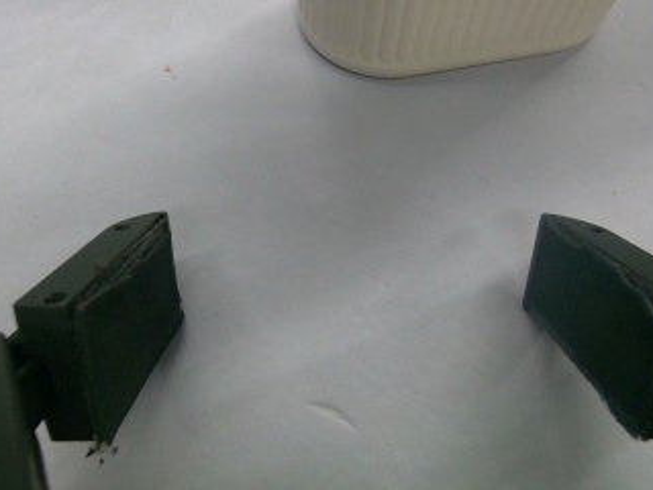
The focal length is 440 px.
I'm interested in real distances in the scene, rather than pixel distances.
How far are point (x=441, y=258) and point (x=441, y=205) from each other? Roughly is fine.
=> Around 15 millimeters.
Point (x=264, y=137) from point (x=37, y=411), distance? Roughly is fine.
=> Around 83 millimeters, point to point.
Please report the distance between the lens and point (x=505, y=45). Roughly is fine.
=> Close to 127 millimeters.
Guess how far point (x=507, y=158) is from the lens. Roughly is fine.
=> Roughly 120 millimeters from the viewpoint.
